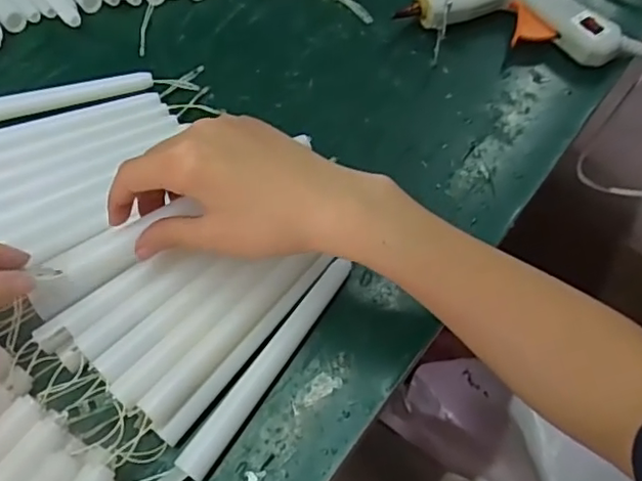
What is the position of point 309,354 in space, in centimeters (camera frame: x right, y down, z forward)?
(-0.7, 6.6, 34.8)

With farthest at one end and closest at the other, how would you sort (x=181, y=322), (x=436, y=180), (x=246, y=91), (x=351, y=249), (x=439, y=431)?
(x=439, y=431) > (x=246, y=91) > (x=436, y=180) > (x=181, y=322) > (x=351, y=249)

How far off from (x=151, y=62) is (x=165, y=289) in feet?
0.64

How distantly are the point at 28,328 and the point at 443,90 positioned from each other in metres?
0.31

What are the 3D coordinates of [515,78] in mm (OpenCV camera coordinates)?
(136, -113, 437)

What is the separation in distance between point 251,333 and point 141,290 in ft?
0.22

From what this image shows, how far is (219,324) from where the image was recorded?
0.33 meters

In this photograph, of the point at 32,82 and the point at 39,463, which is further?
the point at 32,82

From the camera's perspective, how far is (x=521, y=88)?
43.1cm

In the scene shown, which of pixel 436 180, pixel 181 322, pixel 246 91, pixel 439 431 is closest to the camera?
pixel 181 322

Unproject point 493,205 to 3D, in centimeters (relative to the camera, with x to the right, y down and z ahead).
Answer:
(10.7, -2.2, 38.7)

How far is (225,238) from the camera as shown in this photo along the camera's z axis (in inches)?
11.55

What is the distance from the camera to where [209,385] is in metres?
0.33

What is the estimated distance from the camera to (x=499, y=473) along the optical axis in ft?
2.84

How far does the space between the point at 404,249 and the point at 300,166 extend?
61 millimetres

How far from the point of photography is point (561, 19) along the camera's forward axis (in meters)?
0.44

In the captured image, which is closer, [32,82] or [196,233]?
[196,233]

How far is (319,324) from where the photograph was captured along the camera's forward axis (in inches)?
14.01

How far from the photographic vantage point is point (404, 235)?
273mm

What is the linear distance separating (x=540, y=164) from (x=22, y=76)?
1.230 ft

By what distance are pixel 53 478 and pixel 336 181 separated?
0.20 meters

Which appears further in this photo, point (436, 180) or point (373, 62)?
point (373, 62)

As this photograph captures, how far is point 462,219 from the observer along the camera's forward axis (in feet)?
1.27
